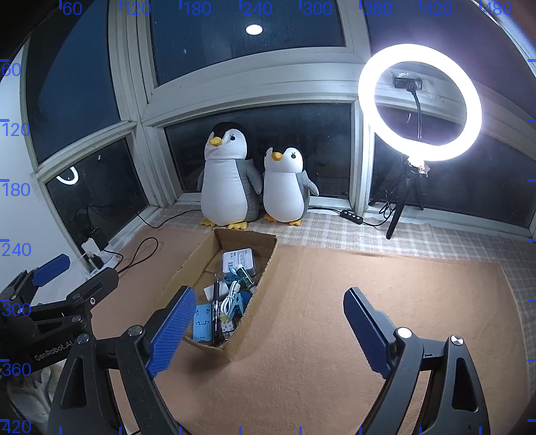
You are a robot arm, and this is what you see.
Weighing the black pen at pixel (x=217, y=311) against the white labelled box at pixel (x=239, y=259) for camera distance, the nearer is the black pen.
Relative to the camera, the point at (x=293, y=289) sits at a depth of 15.8 inches.
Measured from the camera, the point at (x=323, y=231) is 21.1 inches away.
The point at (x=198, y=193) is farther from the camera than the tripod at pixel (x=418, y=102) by 19.5 inches.
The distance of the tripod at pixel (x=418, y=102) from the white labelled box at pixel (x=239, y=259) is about 20.6 inches.
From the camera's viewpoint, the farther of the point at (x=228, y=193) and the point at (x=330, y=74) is the point at (x=228, y=193).
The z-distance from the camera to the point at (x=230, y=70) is 16.2 inches.
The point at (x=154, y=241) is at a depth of 23.5 inches.
